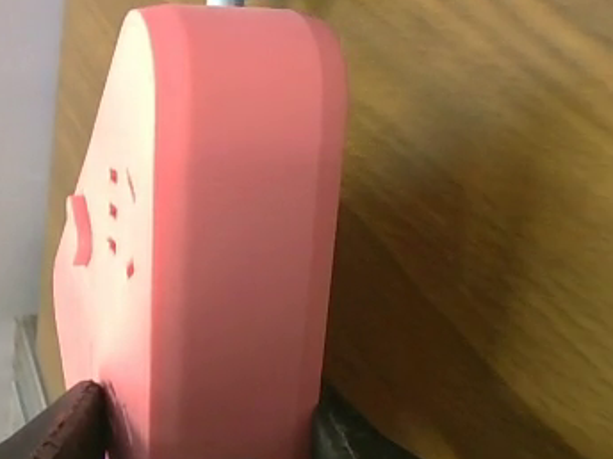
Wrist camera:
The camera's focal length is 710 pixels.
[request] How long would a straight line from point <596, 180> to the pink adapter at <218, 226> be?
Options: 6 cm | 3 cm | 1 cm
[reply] 6 cm
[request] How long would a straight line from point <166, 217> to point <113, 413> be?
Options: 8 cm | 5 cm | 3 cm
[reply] 5 cm
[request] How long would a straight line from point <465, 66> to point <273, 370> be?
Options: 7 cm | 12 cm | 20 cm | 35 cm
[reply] 7 cm
